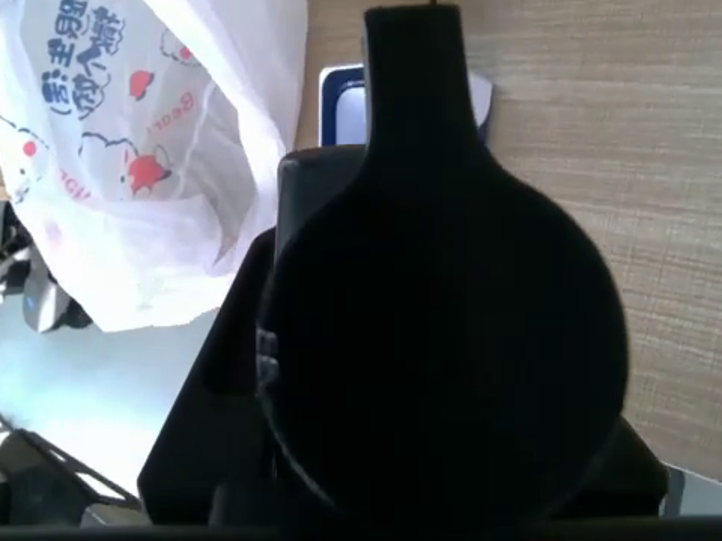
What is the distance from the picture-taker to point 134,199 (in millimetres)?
483

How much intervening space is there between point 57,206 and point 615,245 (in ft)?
1.387

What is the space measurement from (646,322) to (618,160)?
9.1 cm

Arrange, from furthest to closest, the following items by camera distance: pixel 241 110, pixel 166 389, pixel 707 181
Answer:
pixel 166 389 → pixel 241 110 → pixel 707 181

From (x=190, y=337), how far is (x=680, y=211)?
1.610 metres

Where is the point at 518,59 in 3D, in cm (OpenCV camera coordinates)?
(9.8, -13.4, 31.9)

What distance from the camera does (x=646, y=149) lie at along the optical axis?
28.1 cm

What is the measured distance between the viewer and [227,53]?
321mm

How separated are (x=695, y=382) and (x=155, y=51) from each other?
47.7cm

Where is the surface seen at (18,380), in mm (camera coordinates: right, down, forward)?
(-1803, 583, 2439)

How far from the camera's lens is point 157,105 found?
0.472 metres

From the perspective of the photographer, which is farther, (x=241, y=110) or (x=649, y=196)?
(x=241, y=110)

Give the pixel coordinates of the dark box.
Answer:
(442,299)

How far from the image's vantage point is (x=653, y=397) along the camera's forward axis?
280 mm

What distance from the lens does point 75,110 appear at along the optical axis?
1.373 feet

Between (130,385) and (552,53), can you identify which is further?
(130,385)

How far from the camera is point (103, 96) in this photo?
433mm

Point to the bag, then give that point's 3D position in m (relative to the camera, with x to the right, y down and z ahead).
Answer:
(140, 136), at (-0.222, -0.136, 0.476)

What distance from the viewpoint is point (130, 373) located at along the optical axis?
1861 millimetres
